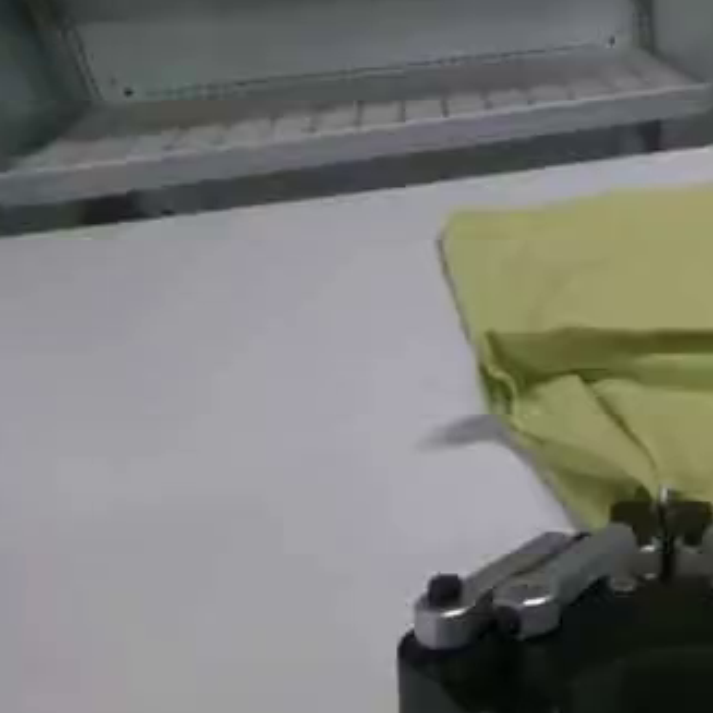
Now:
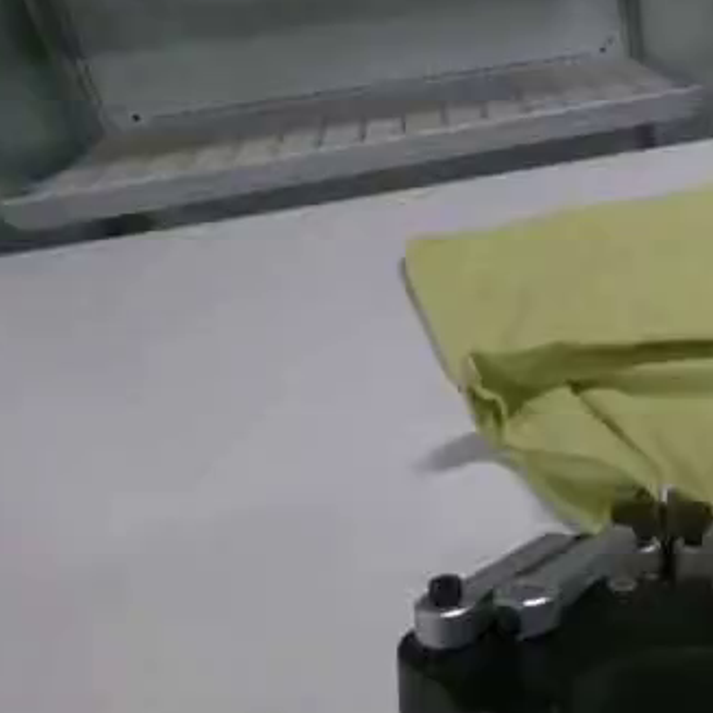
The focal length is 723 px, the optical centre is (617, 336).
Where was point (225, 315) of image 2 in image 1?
[194, 322]
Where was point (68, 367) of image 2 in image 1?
[17, 376]
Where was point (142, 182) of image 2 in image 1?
[129, 161]
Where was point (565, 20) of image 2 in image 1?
[575, 8]
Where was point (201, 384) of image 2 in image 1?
[159, 404]
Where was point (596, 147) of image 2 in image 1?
[602, 140]
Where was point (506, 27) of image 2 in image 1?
[514, 12]
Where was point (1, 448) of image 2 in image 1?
out of view
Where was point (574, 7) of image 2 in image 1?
out of view
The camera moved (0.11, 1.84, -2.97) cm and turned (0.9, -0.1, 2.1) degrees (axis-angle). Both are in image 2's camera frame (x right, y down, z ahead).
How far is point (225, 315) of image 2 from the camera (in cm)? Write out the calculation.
Match in image 1: (194, 322)
Lens distortion: small
With the camera's turn undone = (194, 322) rotated by (-0.9, 0.1, -2.1) degrees = (196, 349)
Disparity in y = 349 − 315 = 34 px
Pixels from centre = 349 − 336 = 13 px
Depth = (focal length × move down − pixels from centre × move ahead) ÷ disparity = (723 × 1.84 − 13 × (-2.97)) ÷ 34 = (1330.32 − (-38.61)) ÷ 34 = 1368.93 ÷ 34 = 40.3 cm
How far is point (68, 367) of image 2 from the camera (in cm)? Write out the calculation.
Match in image 1: (17, 376)
Lens distortion: too large to triangulate
Estimated depth ≈ 35.8 cm
